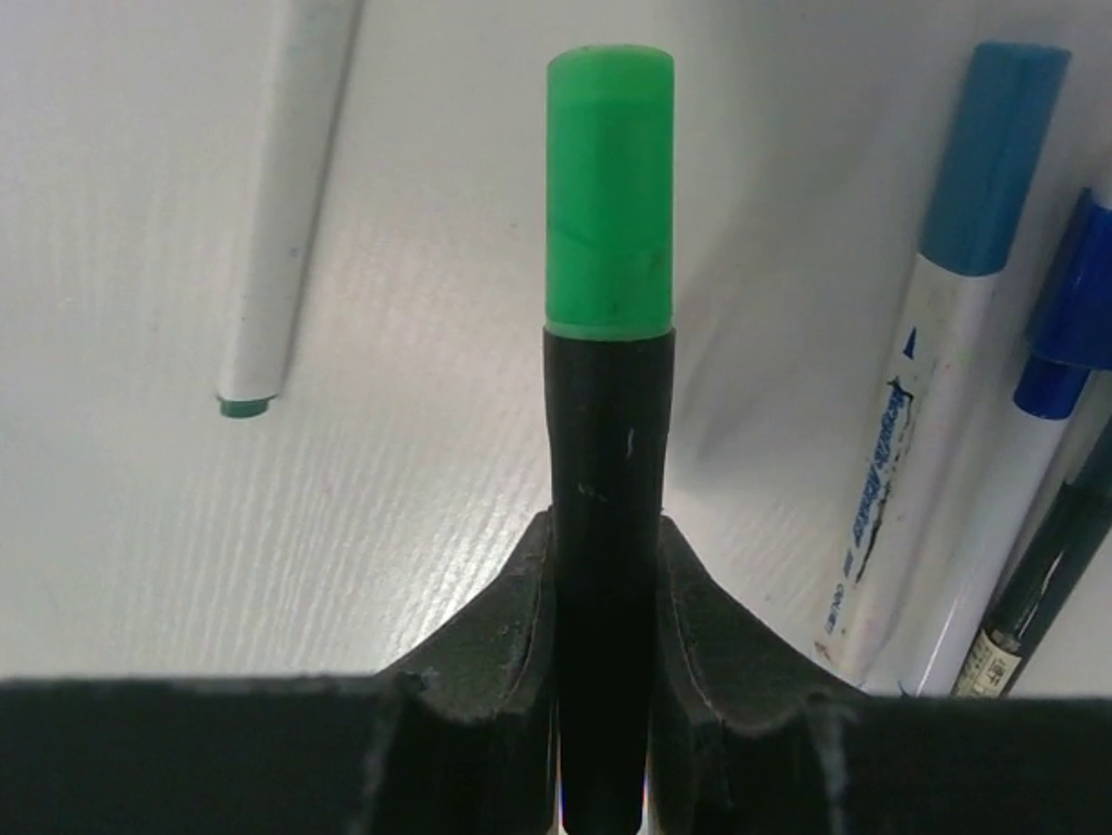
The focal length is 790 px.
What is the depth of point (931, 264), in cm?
11.7
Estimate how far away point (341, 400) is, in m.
0.172
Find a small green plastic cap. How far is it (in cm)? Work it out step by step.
Pixel: (606, 80)
Edges: (609, 48), (609, 340)
Size in the image = 340 - 48 = 292 px
Actual size ≈ 3.2 cm
Depth = focal length × actual size / size in the image = 790 × 3.2 / 292 = 8.7 cm
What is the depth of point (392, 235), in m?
0.149
